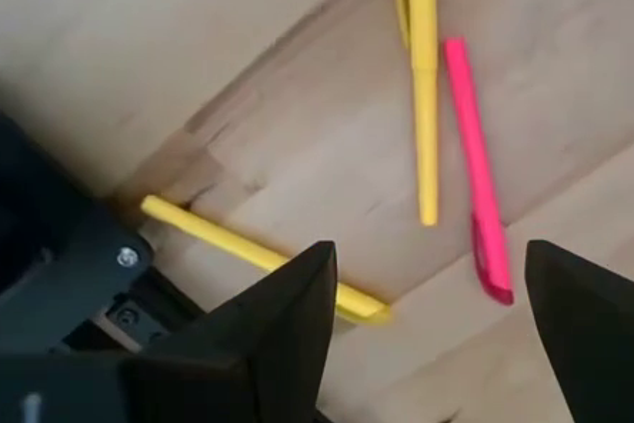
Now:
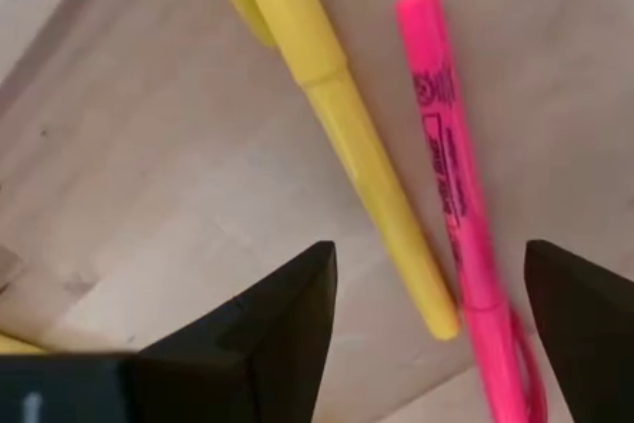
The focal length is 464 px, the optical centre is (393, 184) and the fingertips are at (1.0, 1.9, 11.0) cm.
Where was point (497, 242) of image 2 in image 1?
[492, 164]
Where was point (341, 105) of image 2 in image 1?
[428, 86]
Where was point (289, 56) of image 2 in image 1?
[415, 55]
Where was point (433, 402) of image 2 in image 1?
[448, 275]
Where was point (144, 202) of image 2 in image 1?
[305, 138]
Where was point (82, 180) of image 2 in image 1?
[274, 124]
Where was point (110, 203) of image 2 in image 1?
[286, 138]
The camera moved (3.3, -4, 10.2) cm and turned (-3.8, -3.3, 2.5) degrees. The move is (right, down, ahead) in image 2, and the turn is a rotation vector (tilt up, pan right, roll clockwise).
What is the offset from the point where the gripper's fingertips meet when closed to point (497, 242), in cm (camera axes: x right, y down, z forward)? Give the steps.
Same point in image 1: (492, 164)
Lens distortion: small
With the camera's turn undone = (492, 164) rotated by (3.8, 3.3, -2.5) degrees = (519, 128)
Parallax in y = 128 − 242 = -114 px
Pixels from centre = 128 − 184 = -56 px
Depth = (focal length × move down − pixels from centre × move ahead) / parallax = (464 × (-4) − (-56) × 10.2) / (-114) = (-1856 − (-571.2)) / (-114) = -1284.8 / (-114) = 11.3 cm
Right of the camera = (x − centre x) × depth / focal length = (497 − 393) × 11.3 / 464 = 2.5 cm
Down from the camera = (y − centre y) × depth / focal length = (242 − 184) × 11.3 / 464 = 1.4 cm
From the fingertips = (right, down, depth) − fingertips = (2.5, 1.4, 11.3) − (1.0, 1.9, 11.0) = (1.5, -0.5, 0.3) cm
Between the fingers? maybe
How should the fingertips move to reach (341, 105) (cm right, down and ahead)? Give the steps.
Same point in image 1: (428, 86)
Lens distortion: small
With the camera's turn undone = (428, 86) rotated by (3.8, 3.3, -2.5) degrees = (451, 51)
Parallax in x = 451 − 341 = 110 px
Pixels from centre = 451 − 393 = 58 px
Depth = (focal length × move right − pixels from centre × move ahead) / parallax = (464 × 3.3 − 58 × 10.2) / 110 = (1531.2 − 591.6) / 110 = 939.6 / 110 = 8.5 cm
Right of the camera = (x − centre x) × depth / focal length = (341 − 393) × 8.5 / 464 = -1.0 cm
Down from the camera = (y − centre y) × depth / focal length = (105 − 184) × 8.5 / 464 = -1.4 cm
From the fingertips = (right, down, depth) − fingertips = (-1.0, -1.4, 8.5) − (1.0, 1.9, 11.0) = (-2.0, -3.3, -2.5) cm
Between the fingers? no
